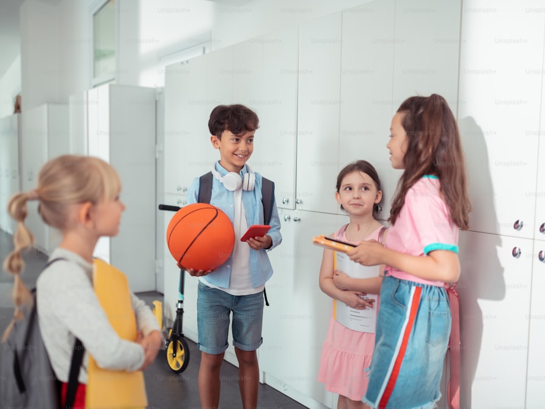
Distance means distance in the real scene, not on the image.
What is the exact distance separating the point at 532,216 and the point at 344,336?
2.91 ft

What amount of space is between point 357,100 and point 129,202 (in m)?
3.37

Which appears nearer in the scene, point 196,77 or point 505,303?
point 505,303

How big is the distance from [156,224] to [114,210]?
4.05m

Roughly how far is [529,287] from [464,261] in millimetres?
246

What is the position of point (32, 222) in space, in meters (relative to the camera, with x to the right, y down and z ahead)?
(-3.71, 0.28, 7.45)

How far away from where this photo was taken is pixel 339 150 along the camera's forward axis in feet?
7.58

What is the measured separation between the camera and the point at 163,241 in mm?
4510

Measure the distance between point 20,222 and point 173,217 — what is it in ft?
3.27

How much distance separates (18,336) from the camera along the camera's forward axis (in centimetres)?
115

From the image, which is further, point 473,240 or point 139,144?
point 139,144

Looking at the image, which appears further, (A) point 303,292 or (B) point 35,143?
(B) point 35,143

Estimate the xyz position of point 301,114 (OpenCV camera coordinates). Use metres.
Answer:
(0.15, -0.47, 2.54)

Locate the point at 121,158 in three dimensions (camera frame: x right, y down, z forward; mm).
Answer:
(-1512, -461, 4843)

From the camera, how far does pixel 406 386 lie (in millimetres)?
1536

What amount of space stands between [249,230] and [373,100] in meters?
0.79

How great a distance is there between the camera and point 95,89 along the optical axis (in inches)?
195

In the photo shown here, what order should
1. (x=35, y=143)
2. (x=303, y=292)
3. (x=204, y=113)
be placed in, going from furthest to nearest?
(x=35, y=143)
(x=204, y=113)
(x=303, y=292)

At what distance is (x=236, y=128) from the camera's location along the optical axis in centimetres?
211

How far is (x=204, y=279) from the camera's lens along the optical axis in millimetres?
2182

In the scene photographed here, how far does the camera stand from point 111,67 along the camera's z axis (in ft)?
21.0

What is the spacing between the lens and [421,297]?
1.58m

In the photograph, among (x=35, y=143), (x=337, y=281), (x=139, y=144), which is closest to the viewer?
(x=337, y=281)
